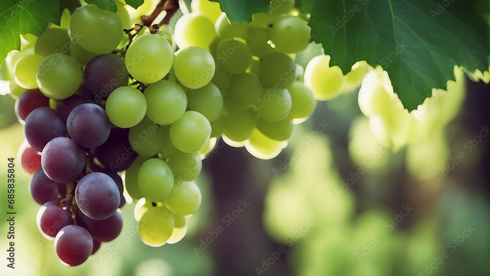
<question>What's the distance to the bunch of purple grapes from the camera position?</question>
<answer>The depth is 0.243 m.</answer>
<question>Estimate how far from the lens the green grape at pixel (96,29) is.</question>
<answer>Close to 0.245 m.</answer>
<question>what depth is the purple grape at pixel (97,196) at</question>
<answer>The purple grape at pixel (97,196) sits about 0.236 m away.</answer>
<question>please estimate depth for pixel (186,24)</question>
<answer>Around 0.295 m.</answer>
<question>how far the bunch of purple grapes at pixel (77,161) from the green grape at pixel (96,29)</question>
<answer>About 0.063 m.</answer>
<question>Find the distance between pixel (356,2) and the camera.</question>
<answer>I'd estimate 0.271 m.</answer>
